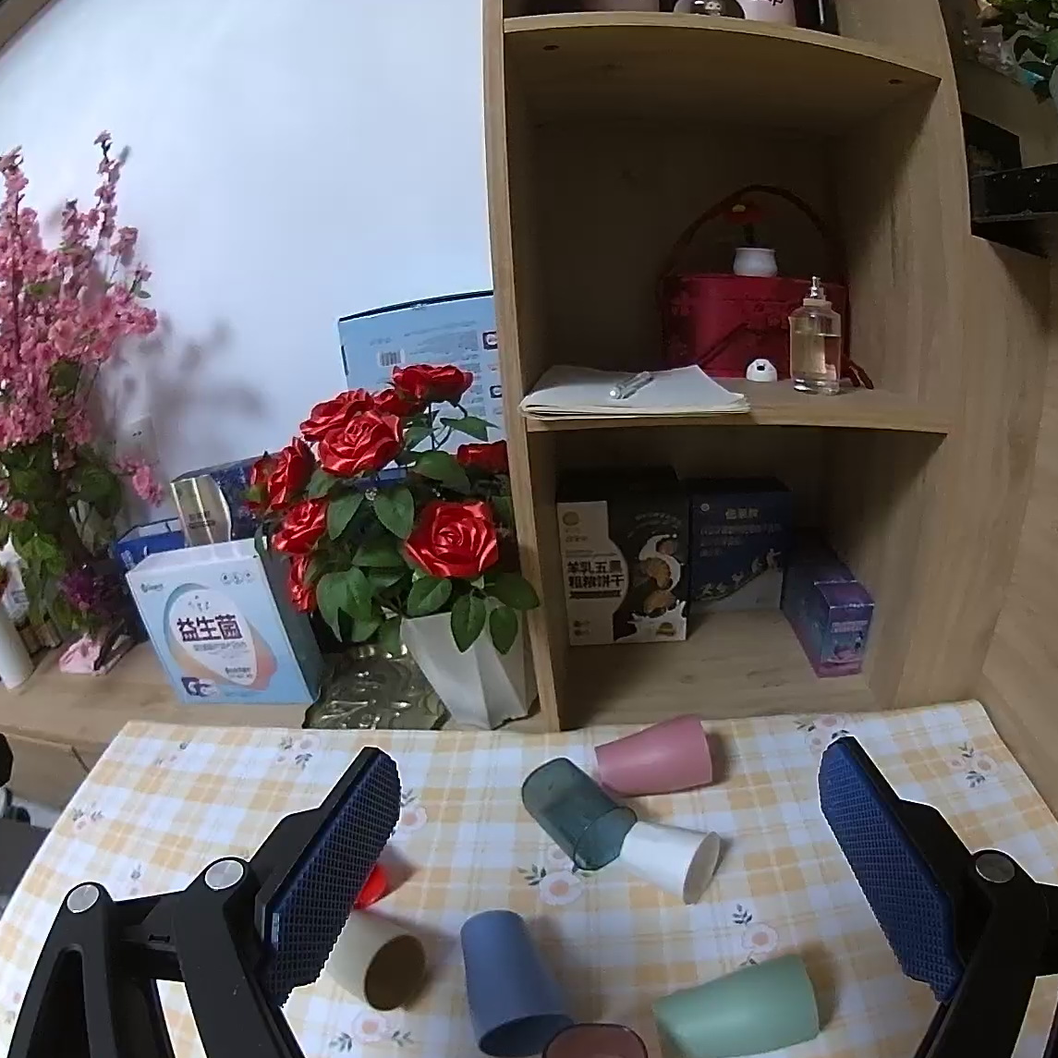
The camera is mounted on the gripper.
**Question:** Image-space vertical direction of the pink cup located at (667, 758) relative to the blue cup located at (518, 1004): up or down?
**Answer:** up

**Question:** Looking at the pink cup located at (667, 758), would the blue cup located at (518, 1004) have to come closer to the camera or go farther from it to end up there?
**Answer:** farther

